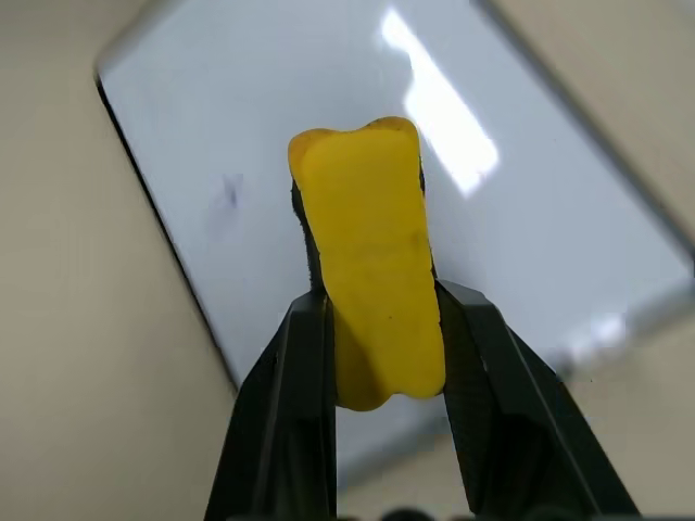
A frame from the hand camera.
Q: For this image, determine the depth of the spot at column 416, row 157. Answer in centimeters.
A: 9.3 centimeters
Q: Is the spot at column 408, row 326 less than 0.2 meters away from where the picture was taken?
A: Yep
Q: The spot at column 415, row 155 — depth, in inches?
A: 3.6 inches
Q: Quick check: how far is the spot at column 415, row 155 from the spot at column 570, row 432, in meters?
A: 0.059 meters
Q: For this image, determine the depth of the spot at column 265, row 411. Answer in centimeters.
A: 6.5 centimeters
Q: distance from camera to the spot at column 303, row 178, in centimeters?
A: 9.4 centimeters
